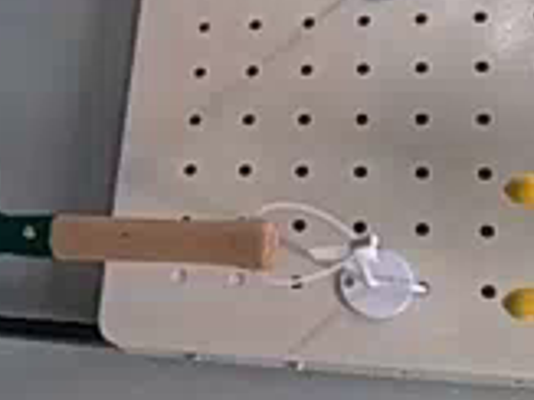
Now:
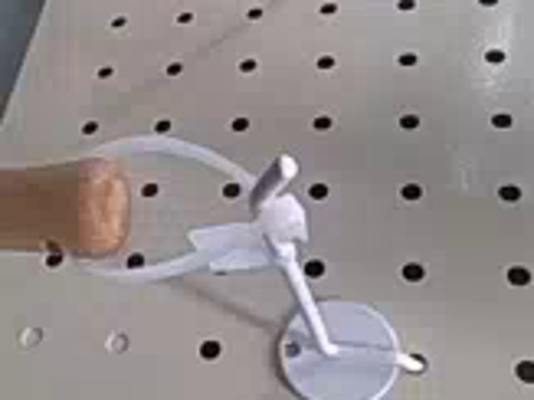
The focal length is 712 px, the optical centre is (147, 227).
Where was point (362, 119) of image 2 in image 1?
[389, 117]
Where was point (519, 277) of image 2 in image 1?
[487, 231]
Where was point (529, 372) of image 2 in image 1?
[488, 291]
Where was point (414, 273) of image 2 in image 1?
[422, 230]
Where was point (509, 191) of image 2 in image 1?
[484, 172]
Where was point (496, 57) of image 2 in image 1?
[482, 67]
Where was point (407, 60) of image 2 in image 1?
[421, 68]
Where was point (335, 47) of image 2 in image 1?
[369, 55]
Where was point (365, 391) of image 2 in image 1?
[393, 307]
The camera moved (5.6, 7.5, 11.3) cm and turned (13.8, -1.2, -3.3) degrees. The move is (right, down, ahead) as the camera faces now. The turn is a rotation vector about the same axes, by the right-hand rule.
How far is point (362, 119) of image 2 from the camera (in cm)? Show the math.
Match in image 1: (389, 117)
Lens distortion: small
Corrected for the turn = (389, 117) rotated by (-13.8, 1.2, 3.3) degrees = (405, 304)
Shift in y = 304 - 119 = 185 px
Pixels from centre = 304 - 227 = 77 px
Depth = (focal length * move down - pixels from centre * move ahead) / shift = (712 * 7.5 - 77 * 11.3) / 185 = (5340 - 870.1) / 185 = 4469.9 / 185 = 24.2 cm
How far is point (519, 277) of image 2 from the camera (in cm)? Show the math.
Match in image 1: (487, 231)
Lens distortion: small
Corrected for the turn = (487, 231) rotated by (-13.8, 1.2, 3.3) degrees = (512, 428)
Shift in y = 428 - 277 = 151 px
Pixels from centre = 428 - 227 = 201 px
Depth = (focal length * move down - pixels from centre * move ahead) / shift = (712 * 7.5 - 201 * 11.3) / 151 = (5340 - 2271.3) / 151 = 3068.7 / 151 = 20.3 cm
